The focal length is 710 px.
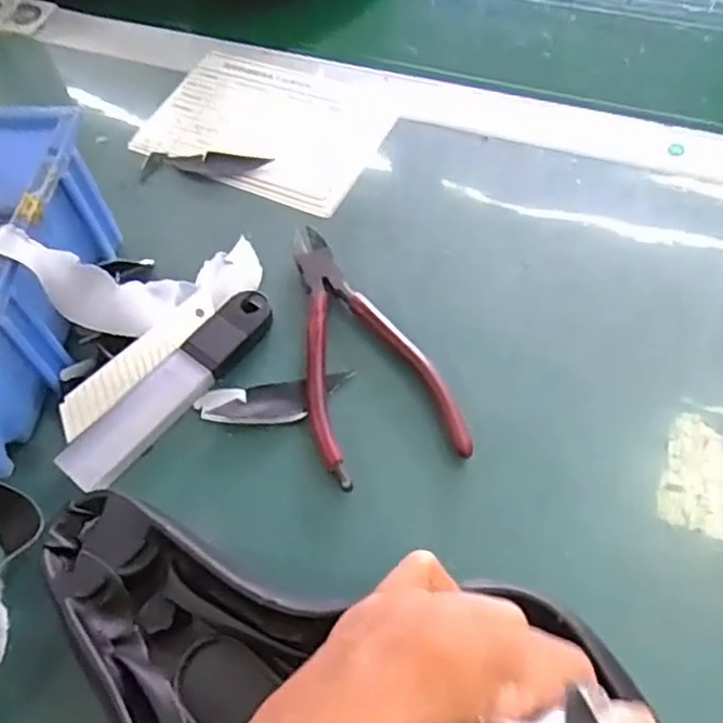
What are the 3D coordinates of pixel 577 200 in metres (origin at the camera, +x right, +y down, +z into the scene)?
(0.125, -0.093, 0.413)

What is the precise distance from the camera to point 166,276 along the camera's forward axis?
40.2 cm

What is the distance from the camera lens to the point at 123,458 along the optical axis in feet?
1.098

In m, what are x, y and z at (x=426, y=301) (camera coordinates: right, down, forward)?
(0.035, -0.032, 0.376)

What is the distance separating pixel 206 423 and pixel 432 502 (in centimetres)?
11.6

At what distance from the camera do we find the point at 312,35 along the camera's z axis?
61.1cm

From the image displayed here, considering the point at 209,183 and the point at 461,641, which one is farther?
the point at 209,183

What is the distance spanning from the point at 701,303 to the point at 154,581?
28.9 centimetres

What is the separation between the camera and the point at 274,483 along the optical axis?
33.3cm

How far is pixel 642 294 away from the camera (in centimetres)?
36.9

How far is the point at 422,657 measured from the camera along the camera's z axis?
164mm

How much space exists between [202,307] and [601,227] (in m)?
0.224

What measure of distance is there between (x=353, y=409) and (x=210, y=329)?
0.085 metres

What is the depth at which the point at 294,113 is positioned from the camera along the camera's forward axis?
0.465 meters

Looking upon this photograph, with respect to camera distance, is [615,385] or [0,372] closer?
[0,372]

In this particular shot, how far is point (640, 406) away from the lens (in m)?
0.336

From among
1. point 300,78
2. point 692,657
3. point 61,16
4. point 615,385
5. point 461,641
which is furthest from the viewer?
point 61,16

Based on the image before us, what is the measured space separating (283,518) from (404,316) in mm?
120

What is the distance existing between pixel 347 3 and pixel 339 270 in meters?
0.336

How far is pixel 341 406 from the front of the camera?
0.349 m

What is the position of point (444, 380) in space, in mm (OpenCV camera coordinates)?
(41, 9, 349)

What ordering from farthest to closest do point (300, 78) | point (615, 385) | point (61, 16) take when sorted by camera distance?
point (61, 16) > point (300, 78) > point (615, 385)

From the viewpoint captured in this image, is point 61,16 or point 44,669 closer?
point 44,669
